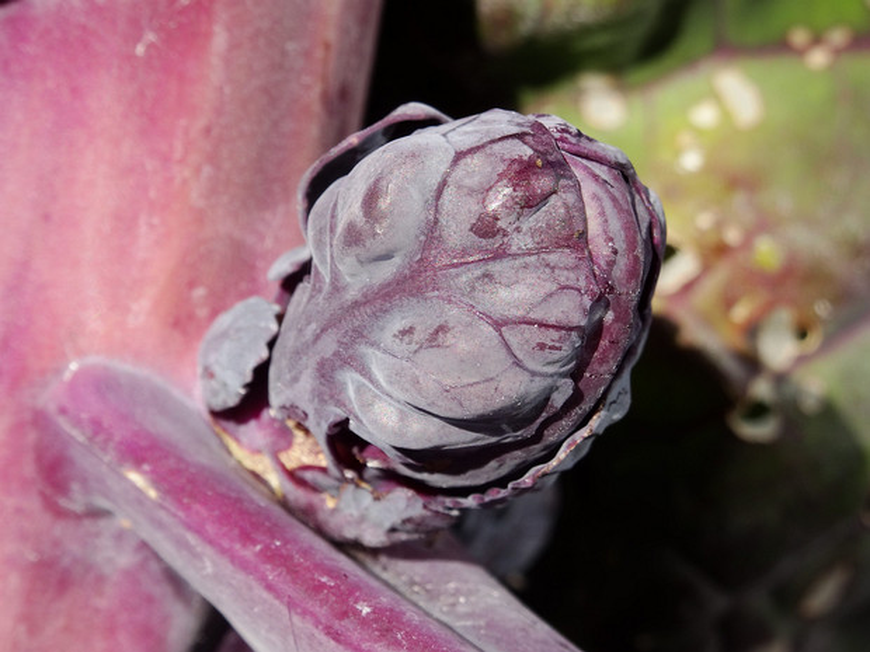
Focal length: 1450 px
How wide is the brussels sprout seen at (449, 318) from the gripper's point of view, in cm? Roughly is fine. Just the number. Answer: 3
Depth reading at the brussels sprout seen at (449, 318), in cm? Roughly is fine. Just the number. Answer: 11
